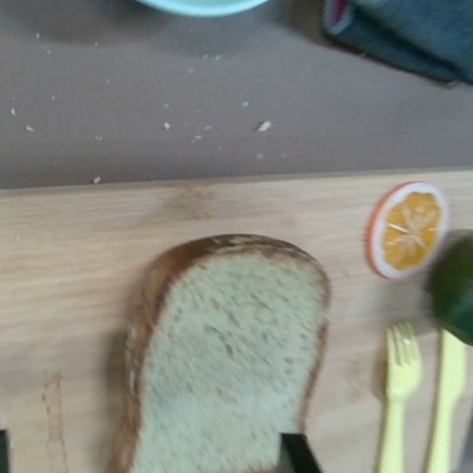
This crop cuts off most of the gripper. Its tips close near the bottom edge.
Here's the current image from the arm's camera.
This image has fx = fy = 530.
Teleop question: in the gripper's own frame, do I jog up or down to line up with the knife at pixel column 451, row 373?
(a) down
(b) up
(a)
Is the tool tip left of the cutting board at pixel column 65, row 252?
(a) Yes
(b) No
(b)
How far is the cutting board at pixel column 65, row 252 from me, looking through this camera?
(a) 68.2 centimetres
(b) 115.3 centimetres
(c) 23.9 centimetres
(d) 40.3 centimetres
(c)
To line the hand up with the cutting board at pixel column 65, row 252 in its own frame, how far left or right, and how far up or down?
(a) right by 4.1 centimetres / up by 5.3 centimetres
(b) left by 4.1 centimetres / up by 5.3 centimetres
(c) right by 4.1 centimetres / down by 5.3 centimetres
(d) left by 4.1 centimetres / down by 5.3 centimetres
(b)
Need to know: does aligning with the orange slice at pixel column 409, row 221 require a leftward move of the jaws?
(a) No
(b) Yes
(a)
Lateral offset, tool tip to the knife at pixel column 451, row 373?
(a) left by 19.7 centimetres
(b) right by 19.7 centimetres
(b)
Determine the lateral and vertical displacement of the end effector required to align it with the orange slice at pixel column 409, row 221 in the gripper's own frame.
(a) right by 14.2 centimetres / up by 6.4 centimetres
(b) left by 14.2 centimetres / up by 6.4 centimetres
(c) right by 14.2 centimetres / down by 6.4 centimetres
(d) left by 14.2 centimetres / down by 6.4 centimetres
(a)
